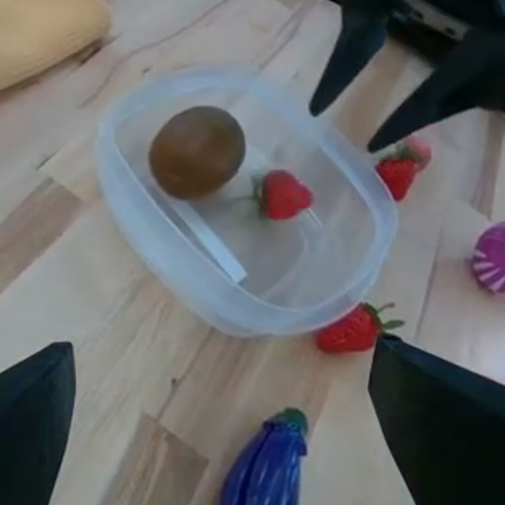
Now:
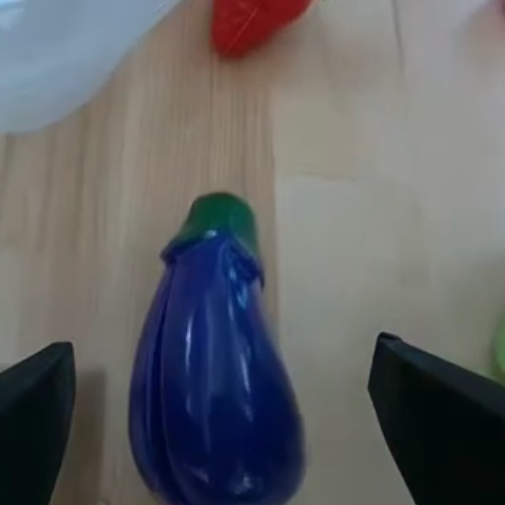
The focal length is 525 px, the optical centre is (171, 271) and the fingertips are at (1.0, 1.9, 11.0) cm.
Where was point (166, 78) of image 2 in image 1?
[289, 345]
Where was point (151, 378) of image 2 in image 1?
[242, 479]
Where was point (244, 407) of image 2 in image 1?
out of view
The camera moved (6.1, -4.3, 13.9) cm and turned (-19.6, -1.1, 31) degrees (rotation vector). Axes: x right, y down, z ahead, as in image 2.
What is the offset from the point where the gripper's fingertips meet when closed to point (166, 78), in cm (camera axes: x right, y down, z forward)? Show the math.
In image 1: (289, 345)
Lens distortion: small
Without the rotation = (289, 345) rotated by (19.6, 1.1, -31) degrees = (276, 95)
Parallax in x = 276 - 166 = 110 px
Pixels from centre = 276 - 171 = 105 px
Depth = (focal length * move right - pixels from centre * move ahead) / parallax = (525 * 6.1 - 105 * 13.9) / 110 = (3202.5 - 1459.5) / 110 = 1743 / 110 = 15.8 cm
Right of the camera = (x - centre x) * depth / focal length = (166 - 171) * 15.8 / 525 = -0.2 cm
Down from the camera = (y - centre y) * depth / focal length = (78 - 271) * 15.8 / 525 = -5.8 cm
Offset = (right, down, depth) - fingertips = (-0.2, -5.8, 15.8) - (1.0, 1.9, 11.0) = (-1.2, -7.7, 4.8) cm
Between the fingers? no
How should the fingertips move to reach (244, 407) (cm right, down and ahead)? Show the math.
In image 1: out of view, so can't triangulate
Depth ≈ 9.8 cm
Right of the camera = (x - centre x) * depth / focal length = (244 - 171) * 9.8 / 525 = 1.4 cm
Down from the camera = (y - centre y) * depth / focal length = (407 - 271) * 9.8 / 525 = 2.5 cm
Offset = (right, down, depth) - fingertips = (1.4, 2.5, 9.8) - (1.0, 1.9, 11.0) = (0.4, 0.6, -1.2) cm
Between the fingers? yes
